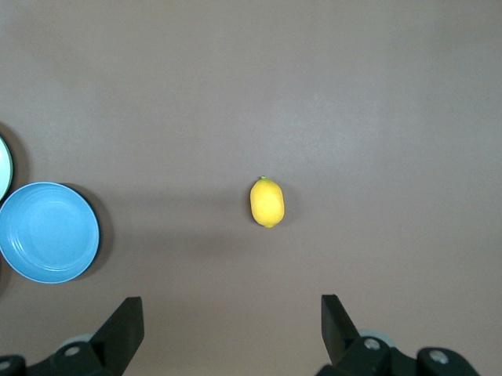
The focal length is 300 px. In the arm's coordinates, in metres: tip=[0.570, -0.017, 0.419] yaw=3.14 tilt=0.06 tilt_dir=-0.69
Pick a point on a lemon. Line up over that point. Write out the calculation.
Lemon: pixel (267, 200)
Spot straight below the gripper: (254, 205)
Error right in the image ~ 0.023 m
Error up in the image ~ 0.011 m
Image right, in the arm's axes = (cos(yaw), sin(yaw)) = (cos(3.14), sin(3.14)) = (-1.000, 0.002)
Image up, in the arm's axes = (-sin(yaw), cos(yaw)) = (-0.002, -1.000)
Move = error right * image right + error up * image up = 0.023 * (-1.000, 0.002) + 0.011 * (-0.002, -1.000) = (-0.023, -0.011) m
Target = tip + move = (0.570, -0.017) + (-0.023, -0.011) = (0.547, -0.028) m
Distance to move = sqrt((-0.023)**2 + (-0.011)**2) = 0.025 m
Already lined up (within 0.02 m)? 0.025 >= 0.02, so no
